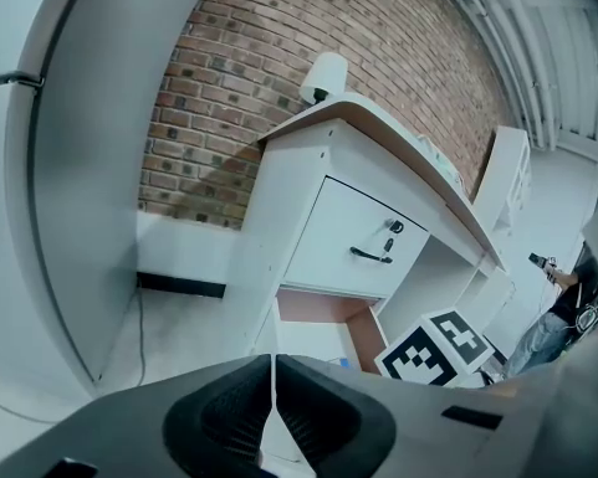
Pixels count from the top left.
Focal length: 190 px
Prompt: I want the depth gap: how far behind the spot at pixel (230, 428) is the spot at pixel (183, 97), in centimetres? Tell me briefly.
Response: That's about 50.1 cm.

Prompt: distance from camera to the spot at pixel (197, 356), in centimetres? Tell me briefly.
Response: 56.1 cm.

Prompt: How far off is the spot at pixel (280, 287) from whoever took this picture, in centimetres? Tell me briefly.
Response: Depth: 34.6 cm.

Prompt: Is it the case that the spot at pixel (161, 322) lies farther from the camera than the spot at pixel (386, 139)?
Response: Yes

Prompt: Need depth of the spot at pixel (111, 319) from the camera. I need it in centimetres. Tell me briefly.
Response: 40.3 cm.

